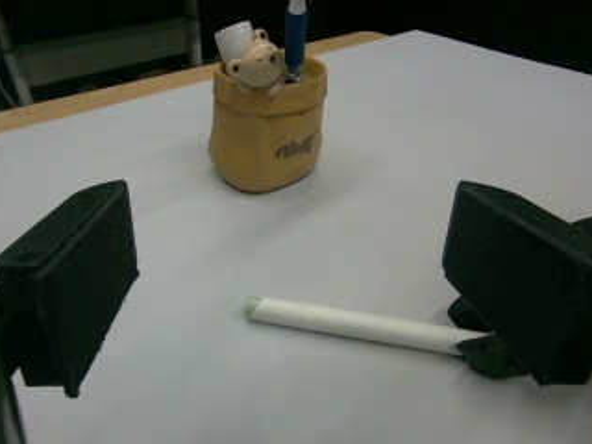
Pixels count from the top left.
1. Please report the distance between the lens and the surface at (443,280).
Somewhere near 24 centimetres.
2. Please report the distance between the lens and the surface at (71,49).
Somewhere near 150 centimetres.
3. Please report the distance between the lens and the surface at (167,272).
Somewhere near 23 centimetres.
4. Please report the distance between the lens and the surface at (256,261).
Somewhere near 24 centimetres.
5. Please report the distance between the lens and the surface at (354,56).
Somewhere near 56 centimetres.
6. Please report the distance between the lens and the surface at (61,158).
Somewhere near 31 centimetres.
